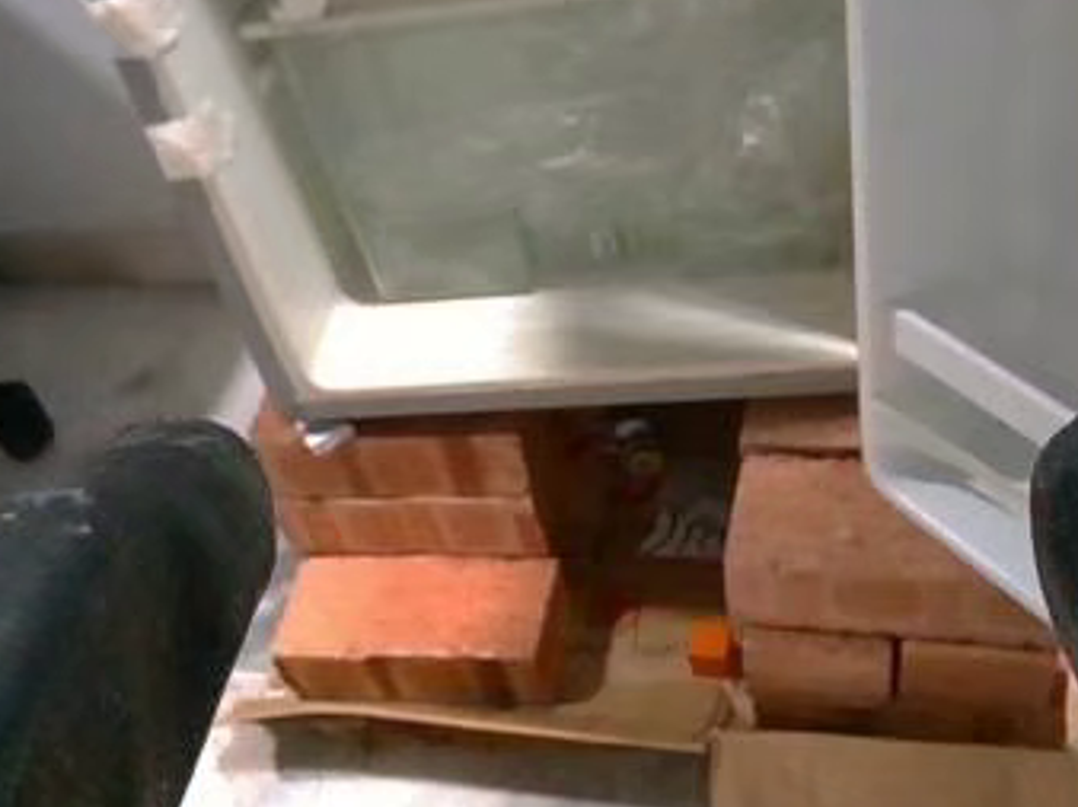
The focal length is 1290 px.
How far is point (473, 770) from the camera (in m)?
0.948
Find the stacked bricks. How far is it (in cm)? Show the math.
Location: (422, 604)
Edge pixels: (425, 699), (431, 418)
Size in the image = √((431 − 425)² + (699 − 418)²) = 281 px
Physical size ≈ 21.5 cm
Distance = focal length × physical size / size in the image = 1290 × 21.5 / 281 = 98.7 cm
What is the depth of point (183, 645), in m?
0.084
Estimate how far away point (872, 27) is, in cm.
50.4
